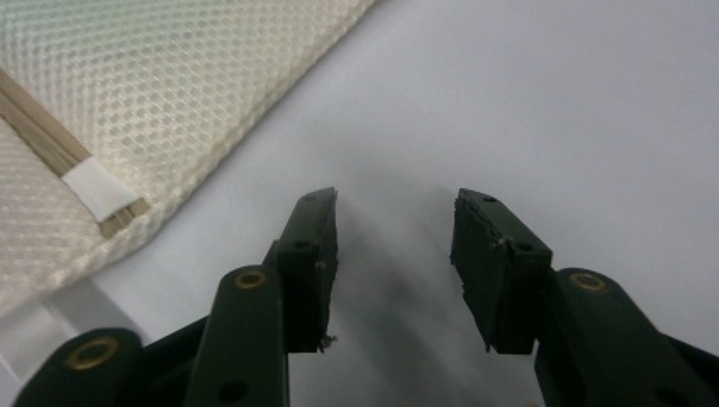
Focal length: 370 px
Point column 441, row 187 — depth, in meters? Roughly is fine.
0.14

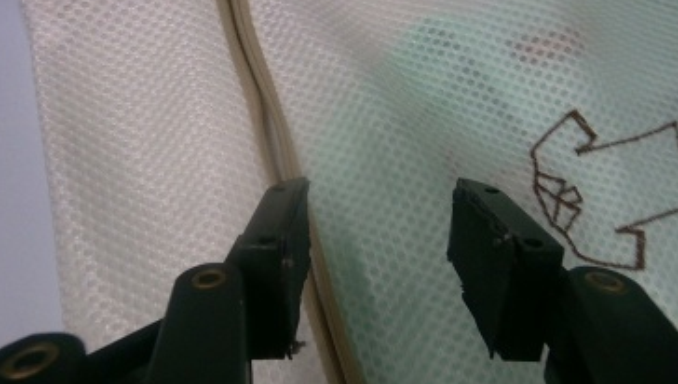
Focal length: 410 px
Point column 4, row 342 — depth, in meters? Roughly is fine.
0.14

